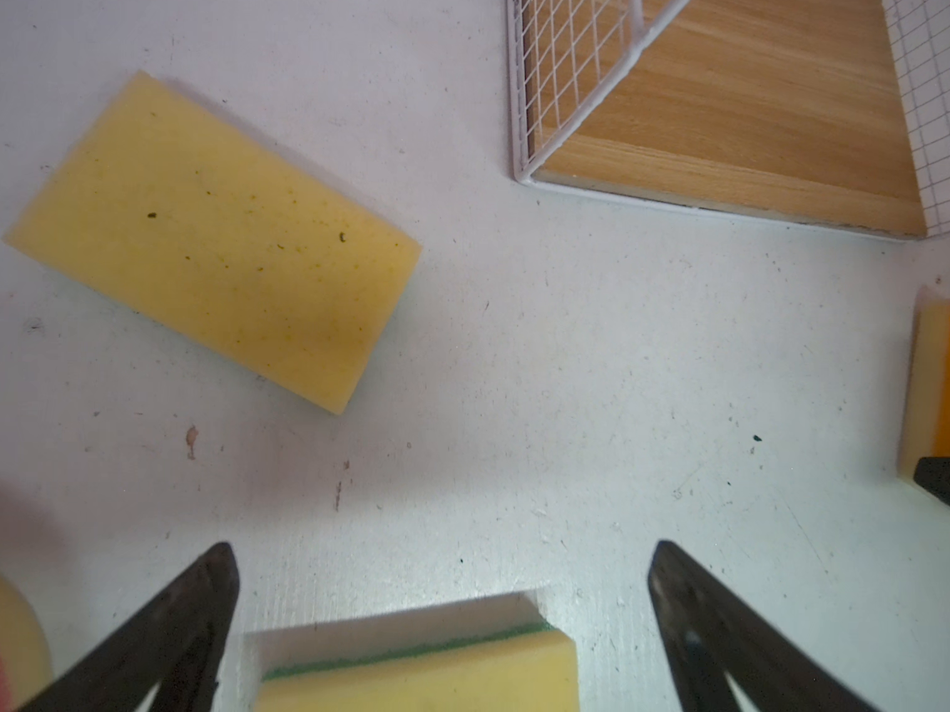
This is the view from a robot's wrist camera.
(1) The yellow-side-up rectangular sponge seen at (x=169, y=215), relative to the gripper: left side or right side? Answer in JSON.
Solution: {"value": "left"}
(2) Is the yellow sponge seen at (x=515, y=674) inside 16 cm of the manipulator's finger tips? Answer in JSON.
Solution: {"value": true}
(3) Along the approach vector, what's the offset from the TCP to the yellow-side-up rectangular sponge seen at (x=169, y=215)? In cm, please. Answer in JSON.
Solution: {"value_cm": 8.0}
